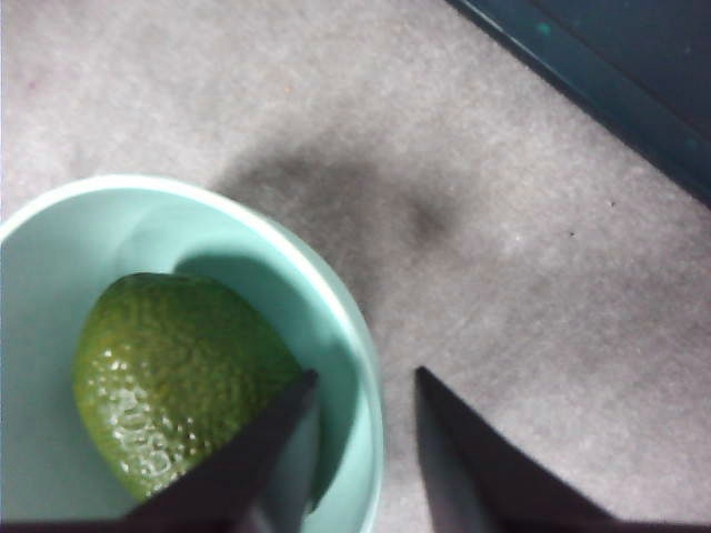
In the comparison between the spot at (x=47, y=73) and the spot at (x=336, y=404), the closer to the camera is the spot at (x=336, y=404).
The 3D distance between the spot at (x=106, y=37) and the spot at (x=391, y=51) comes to one hundred millimetres.
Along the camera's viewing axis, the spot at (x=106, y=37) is one hundred seventy-two millimetres out.
